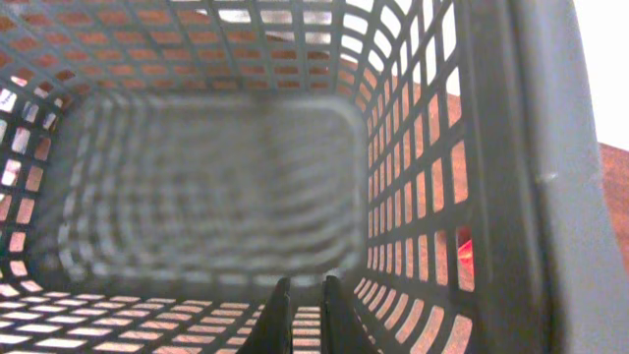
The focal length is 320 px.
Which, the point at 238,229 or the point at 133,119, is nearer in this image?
the point at 238,229

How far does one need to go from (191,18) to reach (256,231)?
0.213 metres

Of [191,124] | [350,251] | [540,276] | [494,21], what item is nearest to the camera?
[540,276]

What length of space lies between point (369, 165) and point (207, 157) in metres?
0.182

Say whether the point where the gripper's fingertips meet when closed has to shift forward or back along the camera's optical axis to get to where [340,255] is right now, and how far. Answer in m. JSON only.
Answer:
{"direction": "forward", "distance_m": 0.233}

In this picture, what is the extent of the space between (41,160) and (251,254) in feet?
0.847

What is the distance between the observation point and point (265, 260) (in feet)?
1.088

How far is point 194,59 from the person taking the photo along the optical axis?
0.330m

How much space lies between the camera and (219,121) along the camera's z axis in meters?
0.376

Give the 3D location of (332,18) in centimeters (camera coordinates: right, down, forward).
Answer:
(1.8, -13.4, 26.9)

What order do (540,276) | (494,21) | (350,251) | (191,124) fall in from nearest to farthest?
(540,276) → (494,21) → (350,251) → (191,124)

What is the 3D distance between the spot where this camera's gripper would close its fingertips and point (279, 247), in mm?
245

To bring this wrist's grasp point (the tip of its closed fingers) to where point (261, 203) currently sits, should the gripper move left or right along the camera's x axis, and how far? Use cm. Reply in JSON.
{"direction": "left", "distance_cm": 5.4}

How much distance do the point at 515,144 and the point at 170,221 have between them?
1.101 feet

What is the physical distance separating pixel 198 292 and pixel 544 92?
331mm

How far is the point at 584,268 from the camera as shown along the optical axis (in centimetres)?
8.1

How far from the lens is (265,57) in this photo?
322 mm

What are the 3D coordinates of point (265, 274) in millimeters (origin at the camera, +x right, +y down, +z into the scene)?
(-47, 102, 328)

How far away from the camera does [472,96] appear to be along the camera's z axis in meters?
0.127

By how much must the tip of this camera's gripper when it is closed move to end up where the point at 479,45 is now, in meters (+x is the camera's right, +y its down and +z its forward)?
(0.066, -0.086, 0.029)

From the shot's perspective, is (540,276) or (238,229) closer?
(540,276)

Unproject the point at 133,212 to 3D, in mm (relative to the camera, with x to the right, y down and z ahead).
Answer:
(-198, 41, 352)

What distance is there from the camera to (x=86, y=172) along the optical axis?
0.367m

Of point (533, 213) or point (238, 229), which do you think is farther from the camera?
point (238, 229)

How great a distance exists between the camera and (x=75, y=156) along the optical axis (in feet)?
1.221

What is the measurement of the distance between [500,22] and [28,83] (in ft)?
1.415

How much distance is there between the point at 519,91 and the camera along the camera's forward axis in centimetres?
10.0
